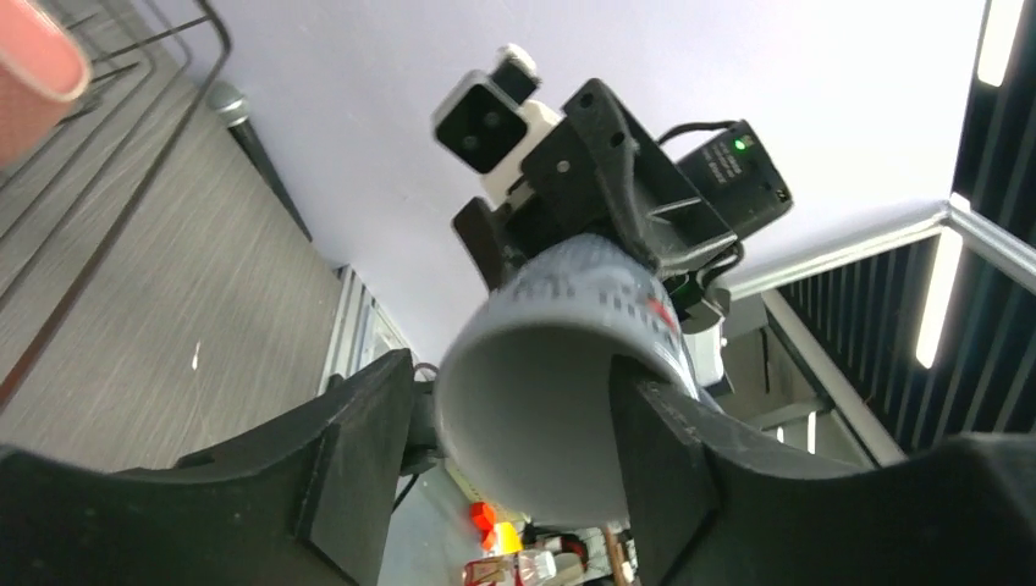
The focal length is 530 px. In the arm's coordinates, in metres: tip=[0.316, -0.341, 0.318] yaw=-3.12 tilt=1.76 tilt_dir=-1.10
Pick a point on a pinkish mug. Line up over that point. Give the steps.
Pinkish mug: at (44, 66)
Spot straight below the gripper: (506, 359)
Error right in the image: about -0.163 m
Error up in the image: about 0.142 m
Image right, in the arm's axes = (cos(yaw), sin(yaw)) = (cos(-3.12), sin(-3.12)) = (-1.000, -0.022)
Image up, in the arm's axes = (-sin(yaw), cos(yaw)) = (0.022, -1.000)
Move = error right * image right + error up * image up = -0.163 * (-1.000, -0.022) + 0.142 * (0.022, -1.000) = (0.166, -0.138) m
New position = tip + move = (0.316, -0.341) + (0.166, -0.138) = (0.482, -0.479) m
Length of the move = sqrt(0.166^2 + (-0.138)^2) = 0.216 m
Lined up to begin with (within 0.02 m)? 0.216 >= 0.02, so no
